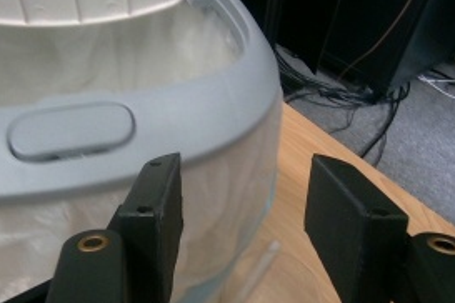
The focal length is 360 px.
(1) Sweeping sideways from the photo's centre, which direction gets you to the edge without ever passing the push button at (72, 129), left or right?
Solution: Right.
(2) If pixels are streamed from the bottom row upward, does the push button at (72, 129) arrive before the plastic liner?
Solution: No.
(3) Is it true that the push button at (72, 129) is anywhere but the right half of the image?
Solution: Yes.
